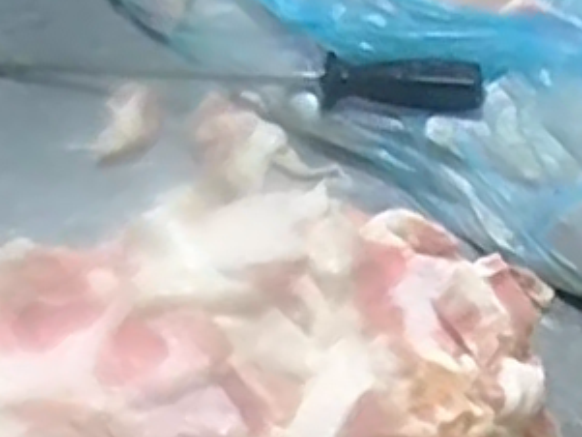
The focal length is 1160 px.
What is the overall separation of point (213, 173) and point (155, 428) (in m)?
0.310

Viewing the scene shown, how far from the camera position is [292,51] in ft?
2.955

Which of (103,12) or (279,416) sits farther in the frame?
(103,12)

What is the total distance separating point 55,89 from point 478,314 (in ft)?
1.634

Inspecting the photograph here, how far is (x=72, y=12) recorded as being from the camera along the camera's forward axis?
0.998m

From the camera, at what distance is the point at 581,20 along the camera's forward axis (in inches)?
33.82

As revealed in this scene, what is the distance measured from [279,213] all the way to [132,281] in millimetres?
88

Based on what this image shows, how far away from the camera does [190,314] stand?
0.579m

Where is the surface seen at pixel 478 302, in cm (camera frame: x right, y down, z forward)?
(9.4, 4.3, 58.0)

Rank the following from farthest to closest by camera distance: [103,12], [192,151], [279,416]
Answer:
[103,12] > [192,151] > [279,416]

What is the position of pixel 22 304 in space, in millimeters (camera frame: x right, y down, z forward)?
(-131, 42, 598)

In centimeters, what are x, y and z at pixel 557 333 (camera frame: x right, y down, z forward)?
(17.3, 7.5, 74.1)

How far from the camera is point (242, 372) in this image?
0.576 m

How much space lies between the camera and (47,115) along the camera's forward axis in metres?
0.943

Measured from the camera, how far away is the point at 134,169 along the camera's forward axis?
868mm

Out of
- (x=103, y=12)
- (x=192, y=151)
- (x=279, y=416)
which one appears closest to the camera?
(x=279, y=416)

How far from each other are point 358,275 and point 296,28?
338 millimetres

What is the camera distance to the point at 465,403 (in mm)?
542

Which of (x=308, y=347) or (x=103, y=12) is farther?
(x=103, y=12)

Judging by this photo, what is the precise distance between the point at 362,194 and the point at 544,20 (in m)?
0.190

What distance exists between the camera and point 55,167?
896mm

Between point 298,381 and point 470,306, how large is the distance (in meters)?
0.094
